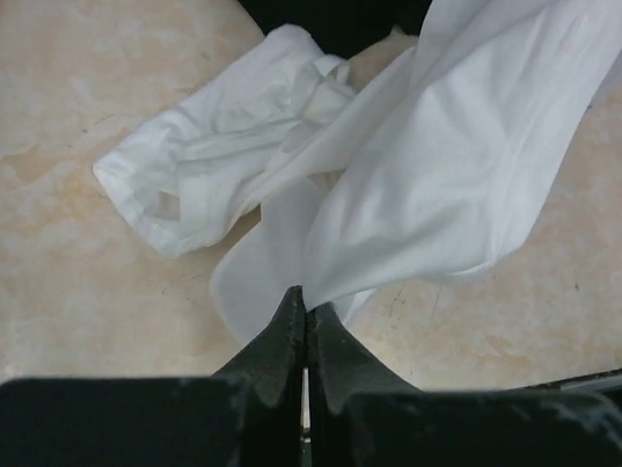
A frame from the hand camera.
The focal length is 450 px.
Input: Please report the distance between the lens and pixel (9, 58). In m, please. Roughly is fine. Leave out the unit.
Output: 0.38
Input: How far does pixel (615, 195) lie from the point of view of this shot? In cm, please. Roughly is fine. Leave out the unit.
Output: 49
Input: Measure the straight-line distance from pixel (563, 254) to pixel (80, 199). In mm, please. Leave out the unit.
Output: 460
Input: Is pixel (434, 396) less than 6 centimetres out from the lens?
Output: Yep.
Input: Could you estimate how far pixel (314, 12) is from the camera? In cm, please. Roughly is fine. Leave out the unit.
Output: 43
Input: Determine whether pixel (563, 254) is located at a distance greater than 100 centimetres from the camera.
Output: Nope.
